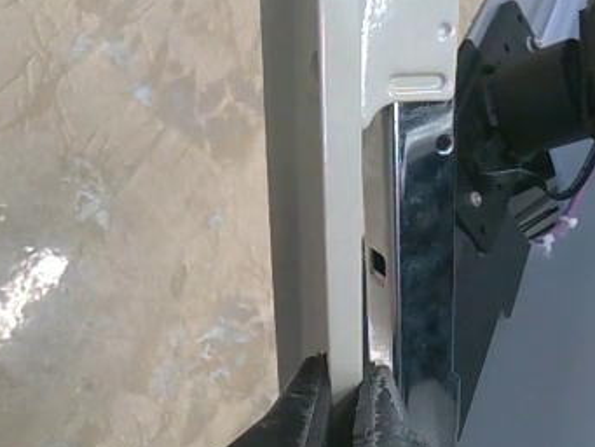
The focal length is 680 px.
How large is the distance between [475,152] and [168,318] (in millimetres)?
227

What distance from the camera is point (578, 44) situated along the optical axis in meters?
0.387

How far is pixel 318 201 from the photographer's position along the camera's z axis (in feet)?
0.393

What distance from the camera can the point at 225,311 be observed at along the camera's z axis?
277 millimetres

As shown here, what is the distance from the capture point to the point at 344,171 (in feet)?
0.381

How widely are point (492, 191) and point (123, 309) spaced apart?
0.838ft

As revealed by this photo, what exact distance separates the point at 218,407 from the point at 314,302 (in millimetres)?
152

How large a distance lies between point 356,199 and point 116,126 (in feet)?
0.536

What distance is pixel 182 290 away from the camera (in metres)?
0.264

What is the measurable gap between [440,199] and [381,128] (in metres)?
0.019

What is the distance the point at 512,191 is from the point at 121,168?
0.887 ft

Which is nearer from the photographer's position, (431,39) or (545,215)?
(431,39)

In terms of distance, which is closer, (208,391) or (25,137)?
(25,137)

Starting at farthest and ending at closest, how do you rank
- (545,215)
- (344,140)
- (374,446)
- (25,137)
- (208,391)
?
(545,215)
(208,391)
(25,137)
(344,140)
(374,446)

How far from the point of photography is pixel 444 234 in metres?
0.131

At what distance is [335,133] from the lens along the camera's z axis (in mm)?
114

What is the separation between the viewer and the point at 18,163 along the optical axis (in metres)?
0.232

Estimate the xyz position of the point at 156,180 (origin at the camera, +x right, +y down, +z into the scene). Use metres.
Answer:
(-0.052, -0.016, 0.266)

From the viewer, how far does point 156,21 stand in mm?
280

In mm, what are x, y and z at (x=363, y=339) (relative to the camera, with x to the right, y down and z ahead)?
(13, 22, 127)

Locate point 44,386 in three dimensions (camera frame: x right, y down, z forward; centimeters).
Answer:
(-7.9, 5.2, 22.2)

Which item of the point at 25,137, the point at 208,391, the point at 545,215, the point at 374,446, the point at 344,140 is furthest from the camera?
the point at 545,215

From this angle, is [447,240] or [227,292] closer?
[447,240]
